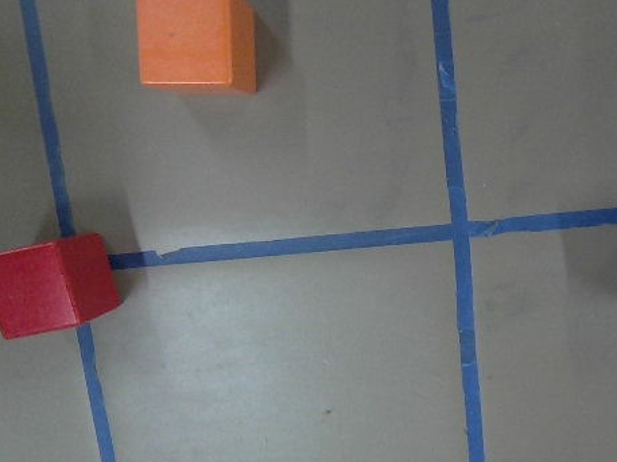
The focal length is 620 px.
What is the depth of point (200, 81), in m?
0.323
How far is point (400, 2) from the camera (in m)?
0.356
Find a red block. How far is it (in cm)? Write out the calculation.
Position in the image: (46, 286)
Endpoints: (40, 244), (61, 327)
Apparent size = sqrt((61 - 40)^2 + (327 - 244)^2) = 86 px
Physical size: about 4.8 cm
Distance = focal length * physical size / apparent size = 620 * 4.8 / 86 = 34.6 cm
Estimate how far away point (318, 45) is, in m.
0.363
